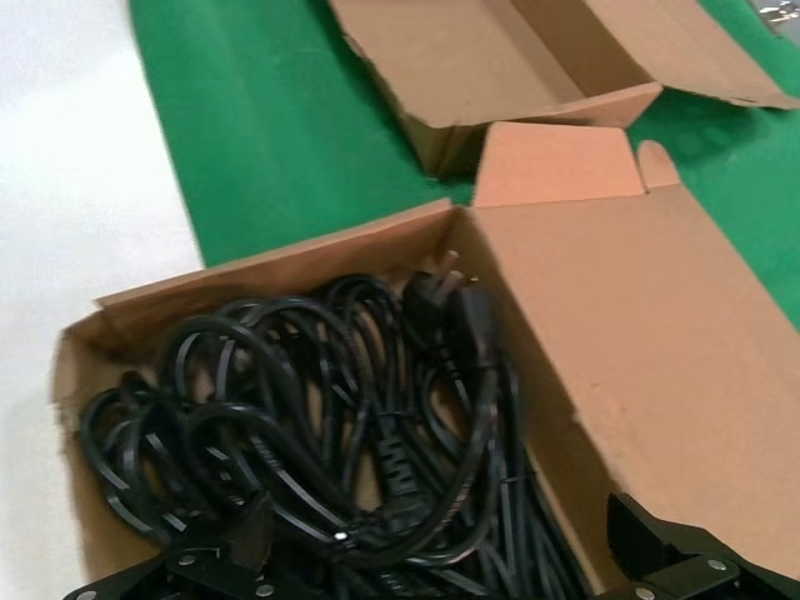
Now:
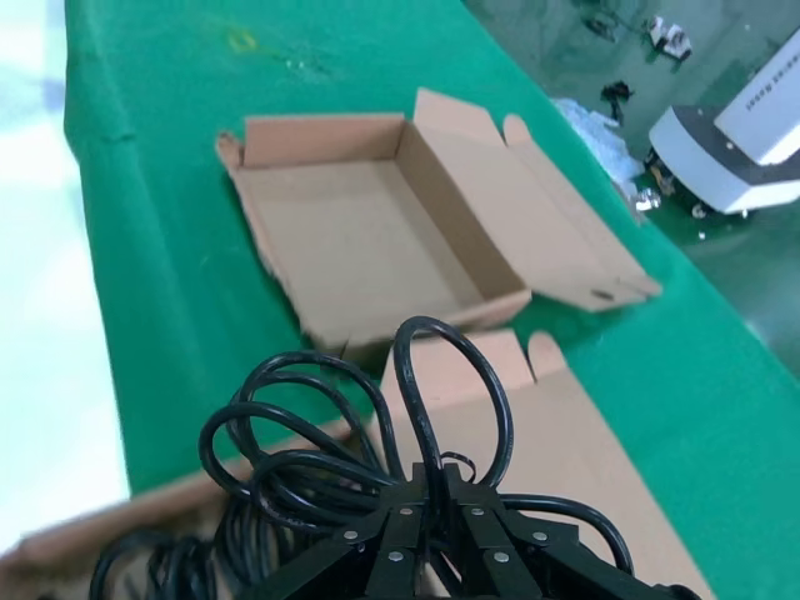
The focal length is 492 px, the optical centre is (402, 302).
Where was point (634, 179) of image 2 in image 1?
hidden
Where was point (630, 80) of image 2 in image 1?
out of view
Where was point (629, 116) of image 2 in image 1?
out of view
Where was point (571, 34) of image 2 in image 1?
out of view
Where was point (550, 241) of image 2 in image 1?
[669, 49]
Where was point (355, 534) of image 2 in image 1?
on the gripper
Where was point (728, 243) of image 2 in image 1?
out of view
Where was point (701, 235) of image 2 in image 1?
out of view
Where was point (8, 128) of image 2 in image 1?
out of view
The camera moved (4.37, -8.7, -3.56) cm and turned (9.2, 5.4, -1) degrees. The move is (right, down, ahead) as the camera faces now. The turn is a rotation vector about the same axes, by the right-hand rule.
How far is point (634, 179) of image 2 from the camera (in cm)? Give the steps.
Match in image 1: hidden, so can't triangulate
Estimated depth: about 217.6 cm
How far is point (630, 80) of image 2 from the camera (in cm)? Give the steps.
Match in image 1: out of view, so can't triangulate
Estimated depth: about 287.5 cm
